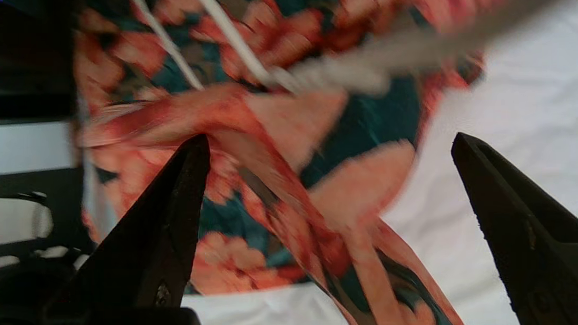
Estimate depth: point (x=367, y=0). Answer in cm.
35 cm, roughly.

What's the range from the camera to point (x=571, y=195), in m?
Point (x=571, y=195) sits about 0.45 m away.

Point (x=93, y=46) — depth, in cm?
39 cm from the camera.

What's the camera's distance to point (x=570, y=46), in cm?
Depth: 40 cm.

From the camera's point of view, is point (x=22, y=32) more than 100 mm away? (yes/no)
yes

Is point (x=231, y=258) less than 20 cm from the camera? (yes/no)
no

